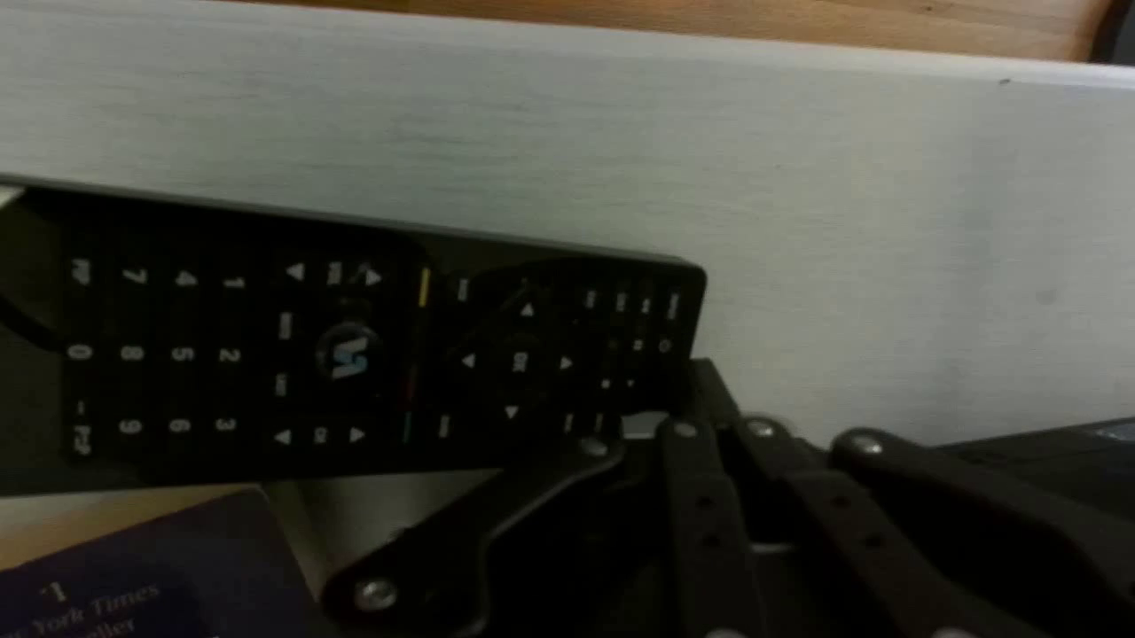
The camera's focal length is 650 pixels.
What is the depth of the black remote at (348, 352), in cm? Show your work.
Real span ≈ 5.8 cm
Edge pixels: (334, 474), (363, 223)
Span in pixels = √((363 - 334)² + (474 - 223)²) = 253 px
Distance = focal length · real span / span in pixels = 650 · 5.8 / 253 = 14.9 cm
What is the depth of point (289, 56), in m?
0.161
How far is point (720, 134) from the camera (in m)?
0.182
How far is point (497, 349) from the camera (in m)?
0.155
